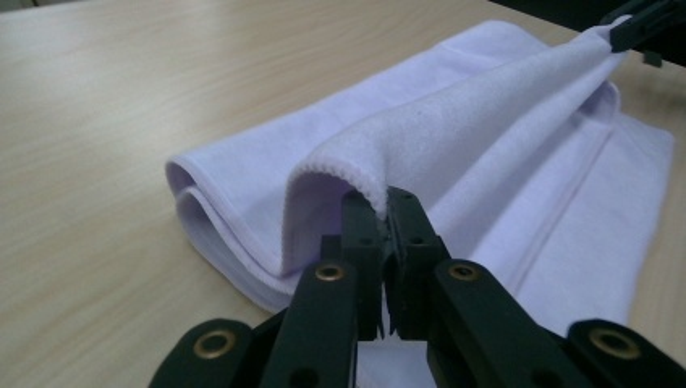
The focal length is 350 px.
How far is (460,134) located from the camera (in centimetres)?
16.8

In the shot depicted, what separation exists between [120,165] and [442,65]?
270 mm

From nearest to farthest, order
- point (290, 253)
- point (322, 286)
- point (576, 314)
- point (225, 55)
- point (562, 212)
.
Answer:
point (322, 286) → point (290, 253) → point (576, 314) → point (562, 212) → point (225, 55)

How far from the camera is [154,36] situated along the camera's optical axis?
0.35 m

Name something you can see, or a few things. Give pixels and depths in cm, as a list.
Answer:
- towel [487, 122]: 18.5 cm

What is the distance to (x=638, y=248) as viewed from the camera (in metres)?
0.22

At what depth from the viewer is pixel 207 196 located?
0.549ft

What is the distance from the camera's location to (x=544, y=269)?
0.621 feet

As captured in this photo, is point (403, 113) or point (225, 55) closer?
point (403, 113)

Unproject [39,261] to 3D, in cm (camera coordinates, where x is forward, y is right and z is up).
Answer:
(17.4, -15.2, -3.3)

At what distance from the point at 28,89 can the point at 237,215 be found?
0.24 metres

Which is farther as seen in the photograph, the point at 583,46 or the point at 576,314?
the point at 583,46

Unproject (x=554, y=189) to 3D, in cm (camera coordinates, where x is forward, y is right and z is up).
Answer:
(23.4, 14.1, 0.3)

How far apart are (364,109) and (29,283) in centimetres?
22.3

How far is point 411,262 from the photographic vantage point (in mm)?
74

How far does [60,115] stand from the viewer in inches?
9.86

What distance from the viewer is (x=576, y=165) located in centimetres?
25.9

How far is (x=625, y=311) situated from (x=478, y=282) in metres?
0.18
